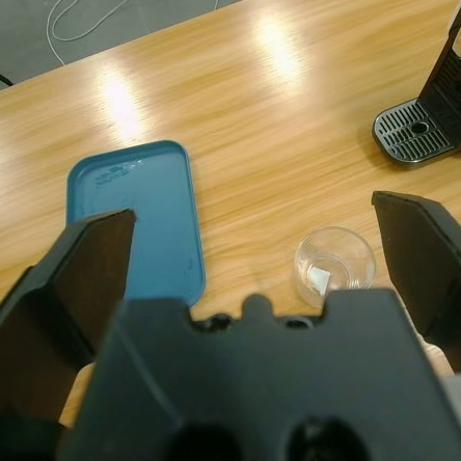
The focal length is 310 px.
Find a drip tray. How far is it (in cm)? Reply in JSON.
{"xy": [407, 133], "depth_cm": 38.1}
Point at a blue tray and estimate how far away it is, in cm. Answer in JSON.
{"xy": [146, 180], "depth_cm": 42.2}
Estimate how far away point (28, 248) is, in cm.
40.7
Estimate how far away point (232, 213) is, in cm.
39.5
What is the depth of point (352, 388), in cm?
4.4
